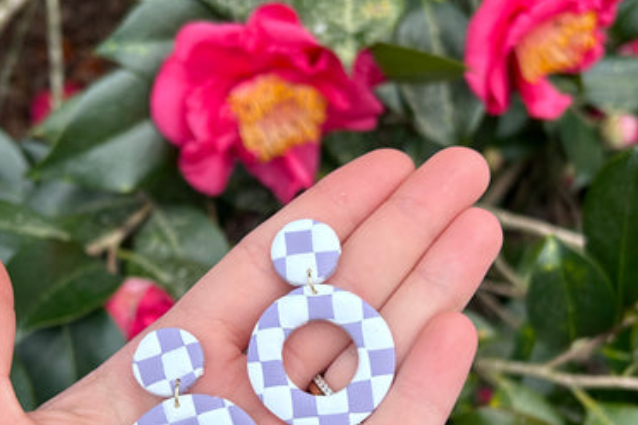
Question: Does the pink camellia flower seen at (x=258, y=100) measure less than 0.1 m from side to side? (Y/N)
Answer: Y

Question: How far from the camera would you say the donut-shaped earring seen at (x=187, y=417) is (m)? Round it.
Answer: 0.38

